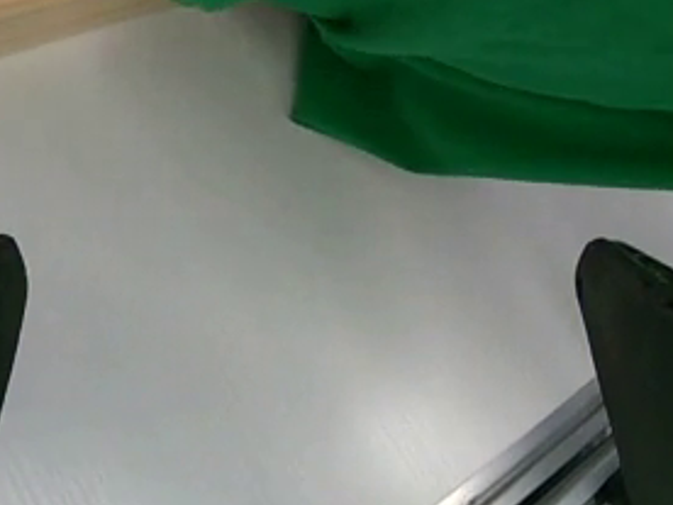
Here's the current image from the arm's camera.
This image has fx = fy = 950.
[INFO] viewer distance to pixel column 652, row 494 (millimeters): 130
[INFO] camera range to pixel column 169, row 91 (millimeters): 528
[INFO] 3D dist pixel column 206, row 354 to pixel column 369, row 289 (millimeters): 104
